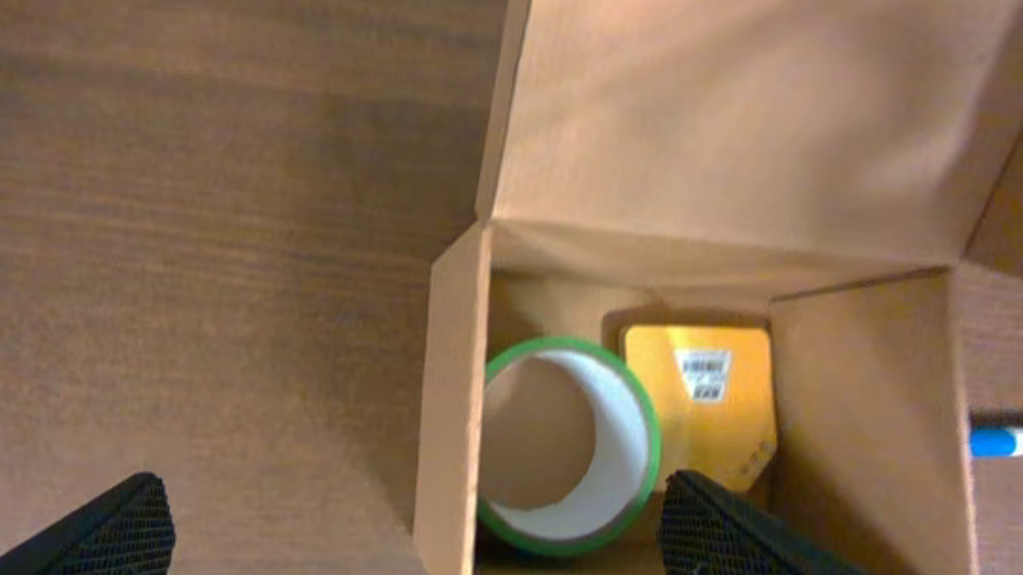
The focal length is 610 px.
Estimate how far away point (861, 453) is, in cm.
26.1
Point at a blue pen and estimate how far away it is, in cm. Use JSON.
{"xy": [990, 440], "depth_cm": 32.7}
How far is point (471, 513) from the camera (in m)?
0.195
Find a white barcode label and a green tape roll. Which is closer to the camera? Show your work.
White barcode label: at (705, 364), depth ≈ 30.5 cm
Green tape roll: at (562, 530), depth ≈ 25.9 cm
Comparison: 25.9 < 30.5
Closer: green tape roll
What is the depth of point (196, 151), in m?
0.303
